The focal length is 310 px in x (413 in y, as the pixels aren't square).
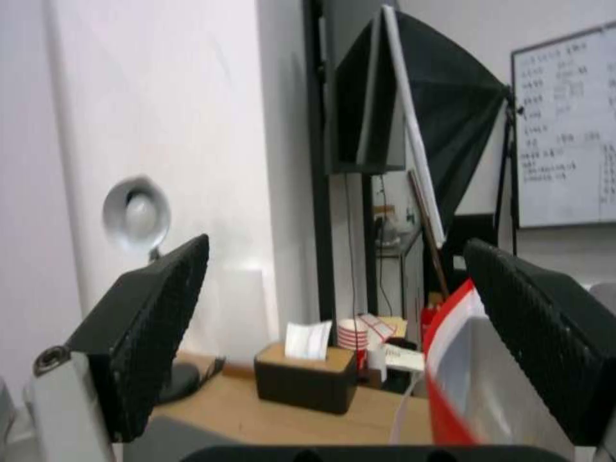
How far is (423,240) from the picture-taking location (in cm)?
256.9

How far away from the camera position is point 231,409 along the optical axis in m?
0.733

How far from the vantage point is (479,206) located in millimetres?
2280

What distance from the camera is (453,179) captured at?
111.4cm

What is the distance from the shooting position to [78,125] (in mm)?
1097

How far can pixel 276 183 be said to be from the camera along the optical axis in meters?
0.838

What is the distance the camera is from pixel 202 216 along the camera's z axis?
0.908 m

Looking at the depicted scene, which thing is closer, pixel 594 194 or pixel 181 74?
pixel 181 74

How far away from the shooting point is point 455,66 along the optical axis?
1.131 m

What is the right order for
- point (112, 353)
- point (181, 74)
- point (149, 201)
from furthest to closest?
point (181, 74) → point (149, 201) → point (112, 353)

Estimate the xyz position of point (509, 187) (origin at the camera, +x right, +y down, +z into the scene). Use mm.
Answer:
(1387, -246, 2157)

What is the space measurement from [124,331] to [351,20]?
934 millimetres

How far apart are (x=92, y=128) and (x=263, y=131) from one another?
0.693m

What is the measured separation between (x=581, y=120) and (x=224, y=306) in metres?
2.170

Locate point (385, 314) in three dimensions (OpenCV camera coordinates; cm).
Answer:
(37.3, 29.9, 154.1)

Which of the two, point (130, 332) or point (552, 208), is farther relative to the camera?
point (552, 208)

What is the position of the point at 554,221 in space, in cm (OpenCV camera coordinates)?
(153.6, -6.3, 194.7)

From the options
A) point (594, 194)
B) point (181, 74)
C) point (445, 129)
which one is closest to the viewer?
point (181, 74)

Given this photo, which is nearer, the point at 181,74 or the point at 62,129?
the point at 181,74

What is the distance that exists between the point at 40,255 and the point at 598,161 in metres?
2.739

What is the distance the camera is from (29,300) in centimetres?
104.3

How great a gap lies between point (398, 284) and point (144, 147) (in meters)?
1.343

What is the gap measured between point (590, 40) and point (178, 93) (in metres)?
2.212
